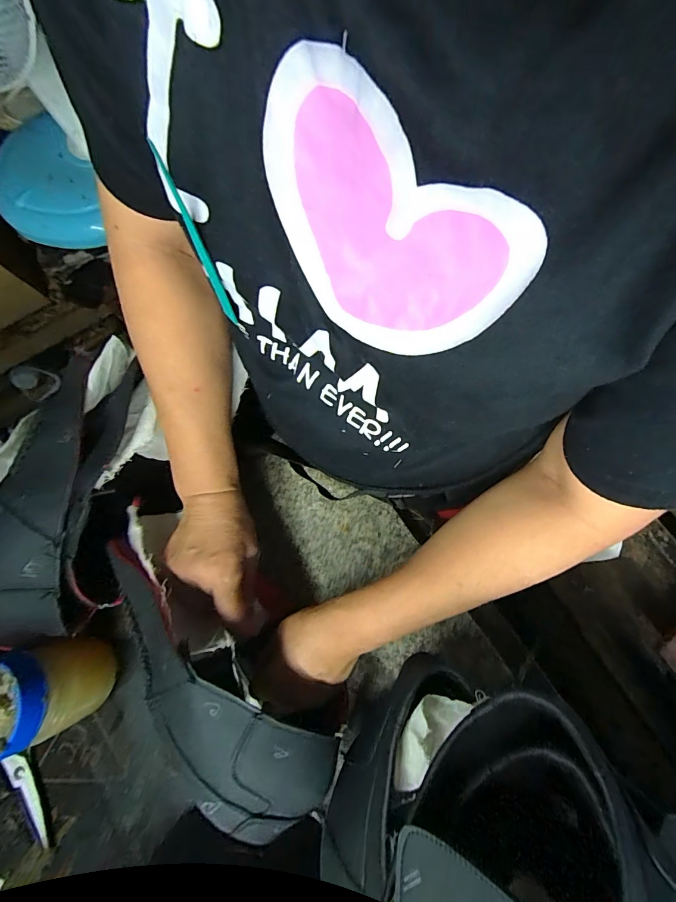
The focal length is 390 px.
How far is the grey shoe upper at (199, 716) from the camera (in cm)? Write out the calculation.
Edge pixels: (107, 549), (328, 794)
True span ~ 26.5 cm
Span in pixels = sqrt((328 - 107)**2 + (794 - 549)**2) = 330 px
Distance = focal length * true span / span in pixels = 390 * 26.5 / 330 = 31.3 cm
